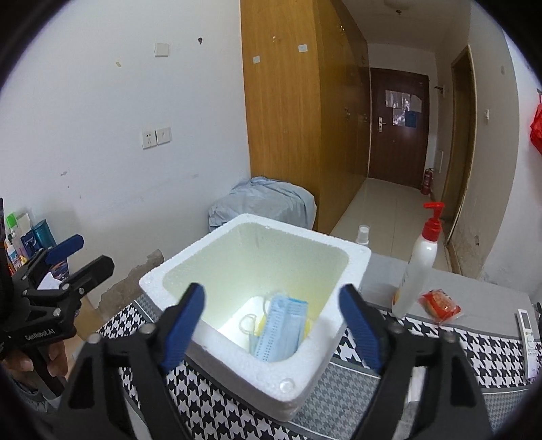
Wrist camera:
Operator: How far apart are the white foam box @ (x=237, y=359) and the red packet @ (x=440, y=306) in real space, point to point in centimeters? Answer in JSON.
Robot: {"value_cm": 35.7}
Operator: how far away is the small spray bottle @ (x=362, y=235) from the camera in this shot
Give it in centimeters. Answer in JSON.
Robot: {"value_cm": 30.3}
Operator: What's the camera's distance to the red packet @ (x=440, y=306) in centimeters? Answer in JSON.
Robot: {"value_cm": 25.7}
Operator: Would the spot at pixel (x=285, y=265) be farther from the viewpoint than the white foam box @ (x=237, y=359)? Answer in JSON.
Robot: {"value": true}
